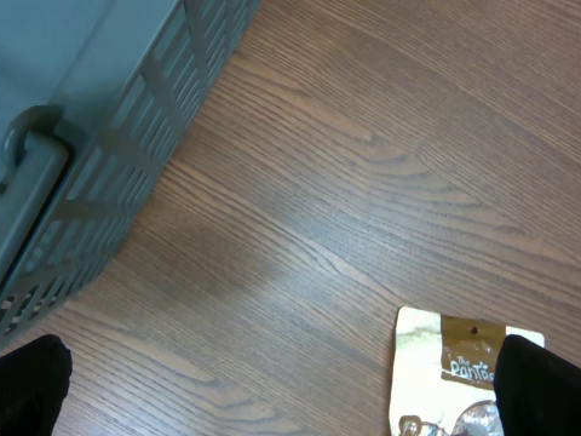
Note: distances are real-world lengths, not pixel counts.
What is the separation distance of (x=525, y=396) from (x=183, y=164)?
34.0 cm

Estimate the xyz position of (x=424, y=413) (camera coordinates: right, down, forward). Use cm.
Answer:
(13.1, 19.2, 38.8)

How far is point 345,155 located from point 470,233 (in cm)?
15.0

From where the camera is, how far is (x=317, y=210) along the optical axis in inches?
15.33

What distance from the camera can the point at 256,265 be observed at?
0.382 m

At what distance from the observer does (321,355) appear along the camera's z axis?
38.7 centimetres

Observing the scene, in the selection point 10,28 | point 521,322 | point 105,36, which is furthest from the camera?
point 521,322

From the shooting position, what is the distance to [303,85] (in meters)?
0.391

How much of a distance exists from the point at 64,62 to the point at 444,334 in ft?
1.450

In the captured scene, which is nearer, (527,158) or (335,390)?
(335,390)

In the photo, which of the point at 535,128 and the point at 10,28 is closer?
the point at 10,28

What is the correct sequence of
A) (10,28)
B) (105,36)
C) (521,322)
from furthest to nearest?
(521,322) → (10,28) → (105,36)

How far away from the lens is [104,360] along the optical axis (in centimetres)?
36.5

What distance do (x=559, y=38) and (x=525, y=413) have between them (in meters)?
0.468

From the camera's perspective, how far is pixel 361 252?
393 millimetres

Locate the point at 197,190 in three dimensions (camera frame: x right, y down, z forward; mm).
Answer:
(-90, -26, 377)

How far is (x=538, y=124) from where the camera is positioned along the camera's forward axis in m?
0.417

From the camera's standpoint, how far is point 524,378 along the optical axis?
0.086 m

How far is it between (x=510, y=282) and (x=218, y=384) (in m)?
0.312

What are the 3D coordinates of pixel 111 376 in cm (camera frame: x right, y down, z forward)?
(-17.1, 15.1, 36.5)

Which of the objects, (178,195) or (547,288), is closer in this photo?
(178,195)

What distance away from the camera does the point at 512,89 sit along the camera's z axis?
41.5 cm

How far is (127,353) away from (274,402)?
14.9 cm
